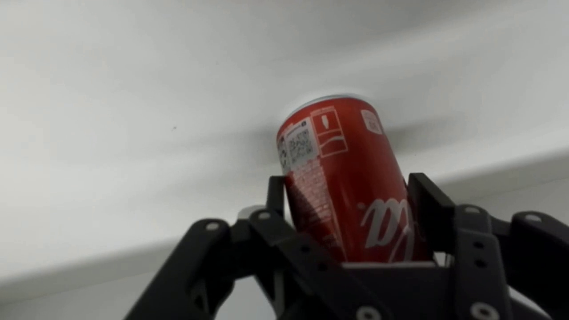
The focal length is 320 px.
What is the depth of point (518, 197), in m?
0.340
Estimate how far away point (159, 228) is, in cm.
26.3
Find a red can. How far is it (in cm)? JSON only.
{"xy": [342, 164], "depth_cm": 14.4}
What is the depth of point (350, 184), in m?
0.140
